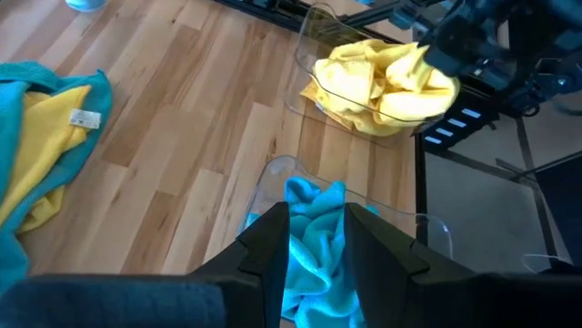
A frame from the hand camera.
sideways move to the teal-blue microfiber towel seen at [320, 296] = right 0.7 in
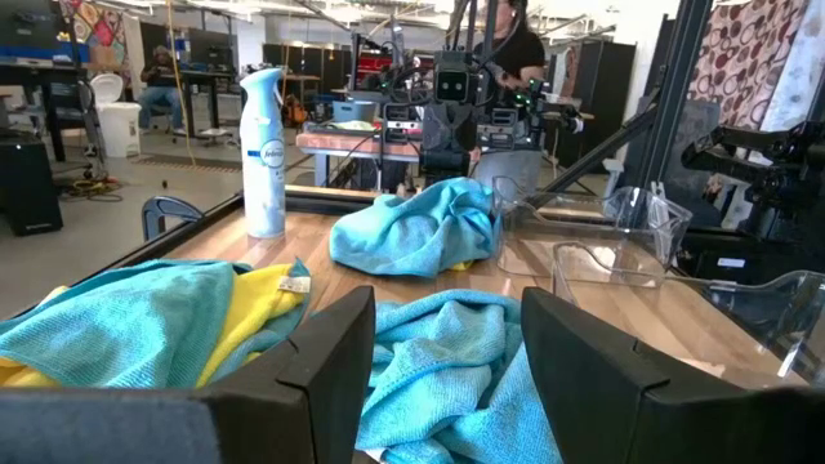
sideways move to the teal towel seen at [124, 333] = left 8.1 in
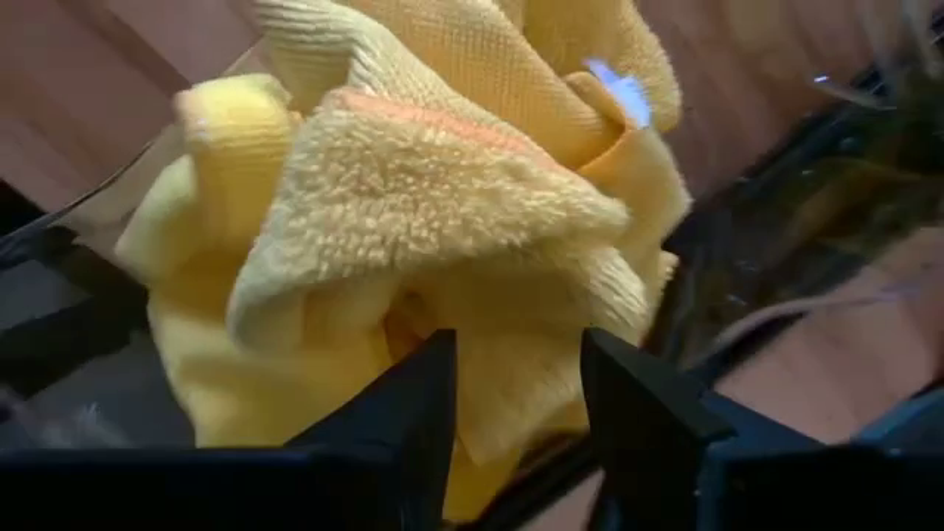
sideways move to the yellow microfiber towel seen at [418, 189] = left 1.0 in
